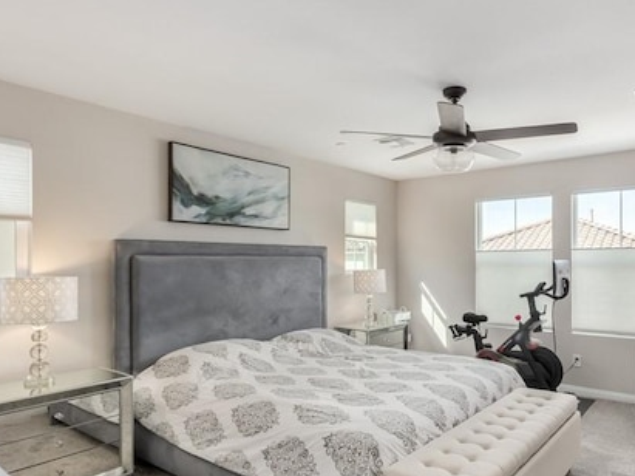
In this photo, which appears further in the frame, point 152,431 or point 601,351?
point 601,351

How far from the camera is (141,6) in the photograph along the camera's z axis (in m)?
2.33

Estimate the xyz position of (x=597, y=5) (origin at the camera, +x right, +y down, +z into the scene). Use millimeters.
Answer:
(1291, -1068, 2031)

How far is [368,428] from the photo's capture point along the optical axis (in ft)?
7.41

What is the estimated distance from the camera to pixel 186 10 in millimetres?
2337

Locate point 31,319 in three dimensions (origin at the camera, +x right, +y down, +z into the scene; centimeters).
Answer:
(-164, 48, 291)

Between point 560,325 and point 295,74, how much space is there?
3993 mm

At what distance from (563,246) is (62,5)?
16.0 ft

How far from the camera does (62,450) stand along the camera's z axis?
3216 mm

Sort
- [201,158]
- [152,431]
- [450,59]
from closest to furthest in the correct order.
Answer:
1. [450,59]
2. [152,431]
3. [201,158]

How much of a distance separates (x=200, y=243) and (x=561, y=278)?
11.8ft

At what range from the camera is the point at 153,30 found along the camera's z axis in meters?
2.55

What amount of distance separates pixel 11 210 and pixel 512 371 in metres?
3.73

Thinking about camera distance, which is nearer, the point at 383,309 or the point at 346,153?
the point at 346,153

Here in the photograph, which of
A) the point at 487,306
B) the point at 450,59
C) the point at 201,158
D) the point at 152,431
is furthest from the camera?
the point at 487,306

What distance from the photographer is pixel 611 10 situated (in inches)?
81.1

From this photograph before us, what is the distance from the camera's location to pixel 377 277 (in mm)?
5304

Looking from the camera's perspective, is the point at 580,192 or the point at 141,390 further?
the point at 580,192

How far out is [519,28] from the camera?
2288 millimetres

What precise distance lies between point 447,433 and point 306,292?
8.58 ft

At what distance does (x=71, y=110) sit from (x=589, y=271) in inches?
200

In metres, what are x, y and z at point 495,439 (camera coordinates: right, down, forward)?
(0.96, 1.08, 2.31)

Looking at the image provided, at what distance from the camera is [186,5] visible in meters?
2.30
